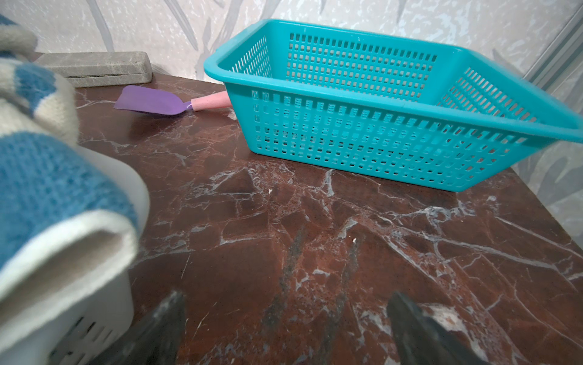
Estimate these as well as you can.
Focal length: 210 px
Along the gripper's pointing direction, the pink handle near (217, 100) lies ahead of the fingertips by 293 millimeters.
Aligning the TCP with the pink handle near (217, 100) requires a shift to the left.
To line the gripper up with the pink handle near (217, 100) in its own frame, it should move 104 millimeters left and 50 millimeters up.
